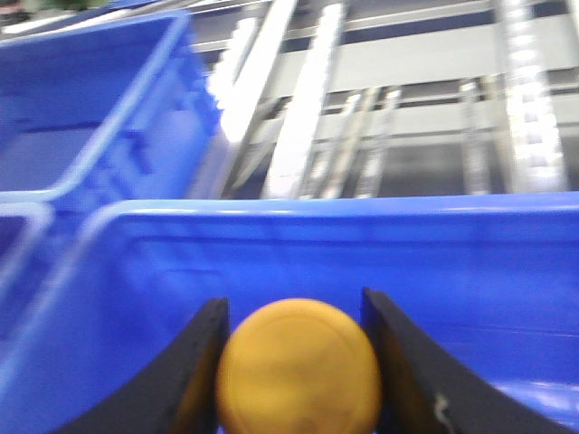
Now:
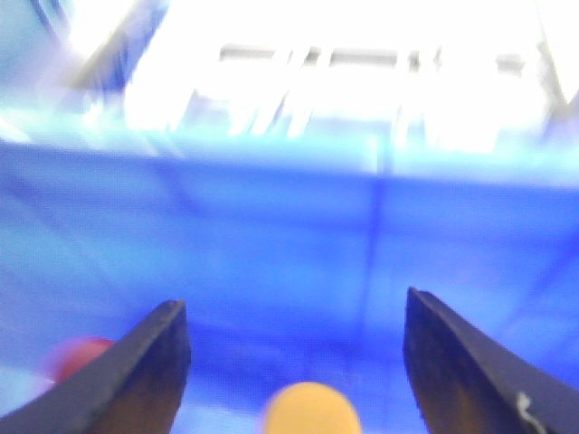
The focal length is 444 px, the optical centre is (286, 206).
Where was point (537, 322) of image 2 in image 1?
out of view
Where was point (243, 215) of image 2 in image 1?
[393, 240]
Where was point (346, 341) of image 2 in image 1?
[459, 321]
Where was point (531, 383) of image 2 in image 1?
on the gripper
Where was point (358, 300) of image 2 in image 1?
[467, 289]
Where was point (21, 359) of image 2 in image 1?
hidden
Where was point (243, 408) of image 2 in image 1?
hidden
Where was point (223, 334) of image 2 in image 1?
hidden
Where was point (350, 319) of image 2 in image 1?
[462, 304]
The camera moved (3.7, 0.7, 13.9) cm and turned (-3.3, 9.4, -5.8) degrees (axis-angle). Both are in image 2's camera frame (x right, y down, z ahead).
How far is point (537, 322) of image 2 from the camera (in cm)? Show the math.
Same point in image 1: out of view, so can't triangulate
Depth by eye ≈ 20.7 cm
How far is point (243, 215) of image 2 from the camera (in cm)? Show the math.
Same point in image 1: (393, 240)
Lens distortion: small
Corrected for the turn = (393, 240) rotated by (3.3, -9.4, 5.8) degrees = (316, 221)
Shift in x = 316 - 243 = 73 px
Pixels from centre = 316 - 286 = 30 px
Depth = (focal length · move right - pixels from centre · move ahead) / shift = (444 · 3.7 - 30 · 13.9) / 73 = (1642.8 - 417) / 73 = 1225.8 / 73 = 16.8 cm
